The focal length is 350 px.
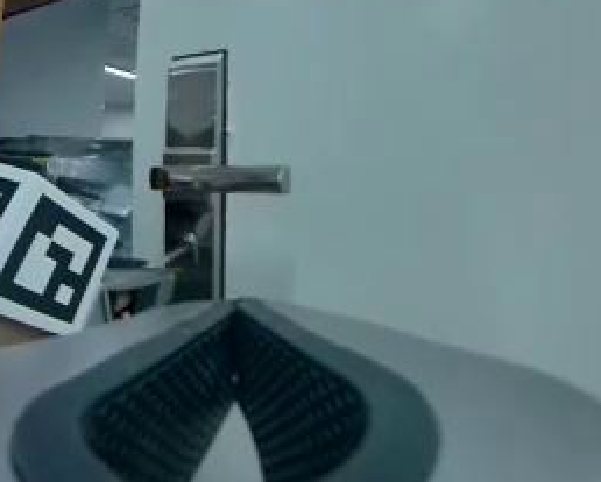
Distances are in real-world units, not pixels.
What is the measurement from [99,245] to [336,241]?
18.7 cm

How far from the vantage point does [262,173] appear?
24.2 centimetres

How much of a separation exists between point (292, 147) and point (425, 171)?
110 mm

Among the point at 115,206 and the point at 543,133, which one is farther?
the point at 115,206

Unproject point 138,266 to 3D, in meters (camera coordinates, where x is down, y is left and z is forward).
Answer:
(0.028, 0.138, 0.294)

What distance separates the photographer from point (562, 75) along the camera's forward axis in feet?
0.715

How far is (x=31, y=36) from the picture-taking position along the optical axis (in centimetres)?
169.3

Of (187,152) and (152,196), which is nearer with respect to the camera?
(187,152)

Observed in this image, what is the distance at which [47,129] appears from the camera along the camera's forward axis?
201.0 cm

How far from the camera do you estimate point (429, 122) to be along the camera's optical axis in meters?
0.257

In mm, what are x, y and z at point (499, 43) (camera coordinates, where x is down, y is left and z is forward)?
(-136, -157, 225)

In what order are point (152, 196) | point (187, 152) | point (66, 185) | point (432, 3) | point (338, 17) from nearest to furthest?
point (432, 3) < point (338, 17) < point (187, 152) < point (152, 196) < point (66, 185)

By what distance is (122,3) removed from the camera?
2.322 metres

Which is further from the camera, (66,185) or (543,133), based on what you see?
(66,185)

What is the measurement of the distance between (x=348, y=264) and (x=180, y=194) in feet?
0.559

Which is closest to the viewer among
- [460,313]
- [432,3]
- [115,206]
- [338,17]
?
[432,3]

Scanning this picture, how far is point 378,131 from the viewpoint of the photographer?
270mm

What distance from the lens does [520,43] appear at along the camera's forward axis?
22.1 cm

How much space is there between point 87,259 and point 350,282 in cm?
20.6

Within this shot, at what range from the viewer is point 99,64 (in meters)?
2.297

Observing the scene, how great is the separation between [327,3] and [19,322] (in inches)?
12.25

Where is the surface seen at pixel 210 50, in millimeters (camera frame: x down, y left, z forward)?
(-181, 84, 296)

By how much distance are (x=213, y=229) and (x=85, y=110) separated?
2677 mm
